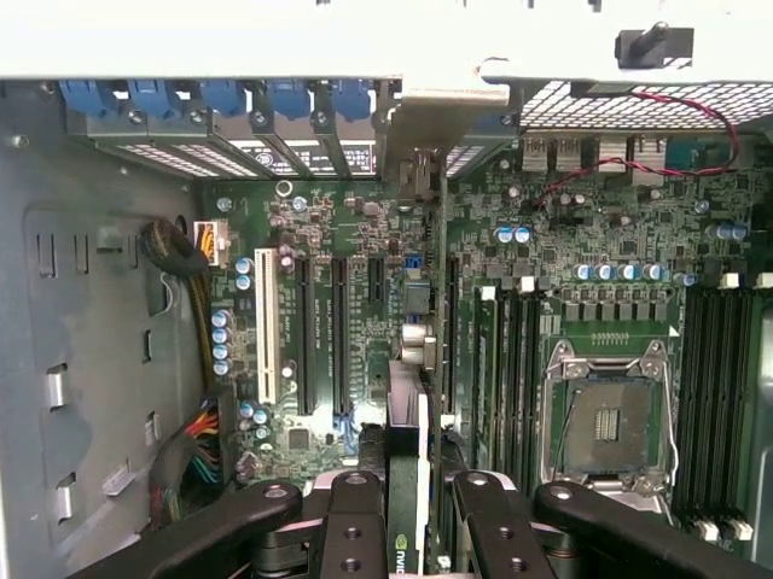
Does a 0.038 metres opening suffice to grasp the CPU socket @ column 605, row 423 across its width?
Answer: No
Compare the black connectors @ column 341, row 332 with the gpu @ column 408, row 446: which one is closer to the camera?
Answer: The gpu
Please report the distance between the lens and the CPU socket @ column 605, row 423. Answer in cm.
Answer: 28.0 centimetres
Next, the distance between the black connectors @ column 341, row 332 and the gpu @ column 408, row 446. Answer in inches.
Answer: 5.9 inches
